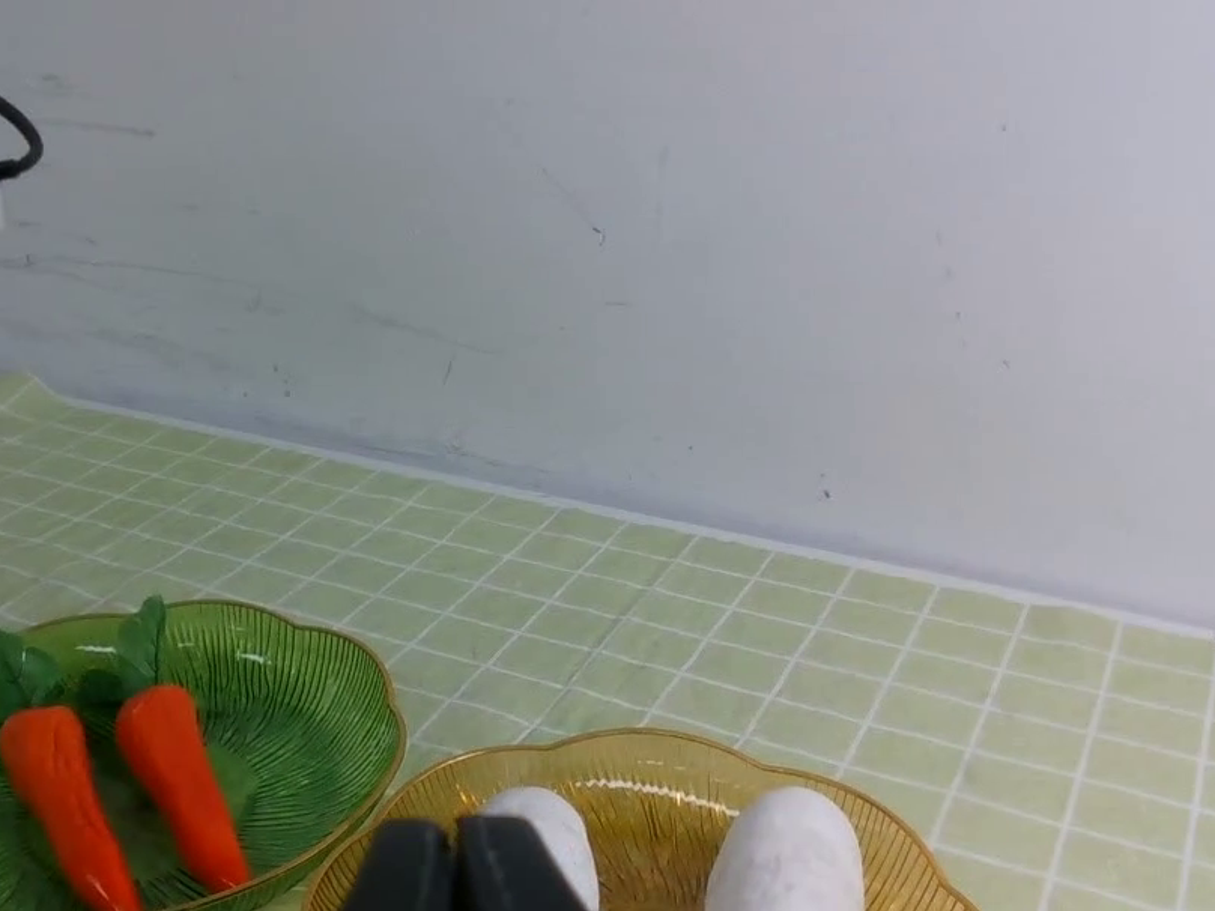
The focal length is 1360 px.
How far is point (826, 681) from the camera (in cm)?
71.6
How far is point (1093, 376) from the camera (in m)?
0.717
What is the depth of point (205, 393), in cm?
105.4
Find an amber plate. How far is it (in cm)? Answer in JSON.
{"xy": [657, 786], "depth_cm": 58.8}
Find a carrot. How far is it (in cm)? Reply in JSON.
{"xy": [157, 723], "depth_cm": 63.8}
